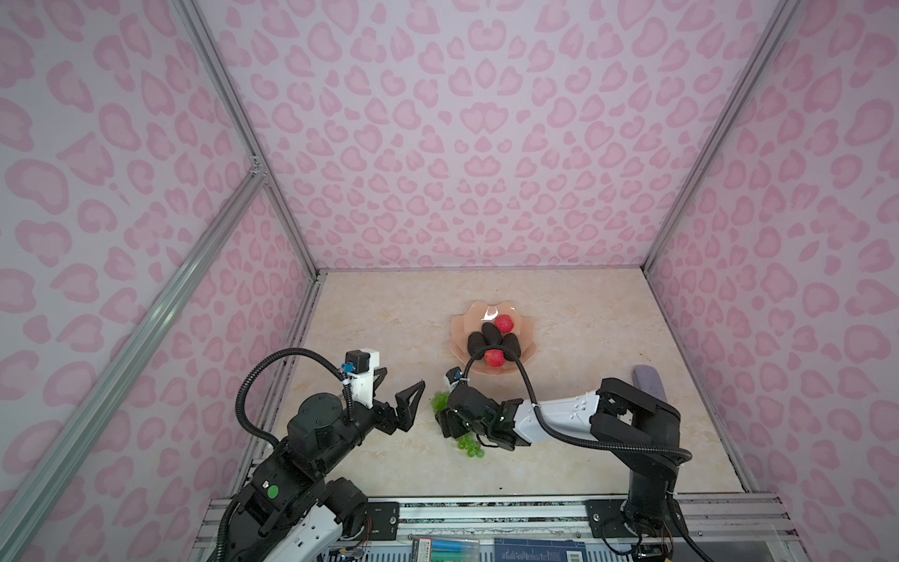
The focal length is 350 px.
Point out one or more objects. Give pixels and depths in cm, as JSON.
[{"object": "diagonal aluminium frame bar", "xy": [254, 173], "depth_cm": 92.1}]
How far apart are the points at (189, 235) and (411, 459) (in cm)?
69.3
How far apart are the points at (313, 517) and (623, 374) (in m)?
0.807
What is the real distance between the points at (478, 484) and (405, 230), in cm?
76.7
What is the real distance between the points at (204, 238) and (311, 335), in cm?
41.2
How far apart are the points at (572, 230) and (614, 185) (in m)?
0.184
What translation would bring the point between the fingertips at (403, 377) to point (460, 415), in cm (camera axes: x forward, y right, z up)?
3.6, 10.7, -8.5
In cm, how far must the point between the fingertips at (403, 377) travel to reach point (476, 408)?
15.2
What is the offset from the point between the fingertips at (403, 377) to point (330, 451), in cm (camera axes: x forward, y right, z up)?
-15.3, -8.1, -7.5
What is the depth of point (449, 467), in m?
0.826
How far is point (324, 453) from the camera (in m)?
0.507
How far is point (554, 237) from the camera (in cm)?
117.2
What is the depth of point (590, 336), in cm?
105.5
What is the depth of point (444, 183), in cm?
102.3
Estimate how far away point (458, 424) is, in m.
0.791
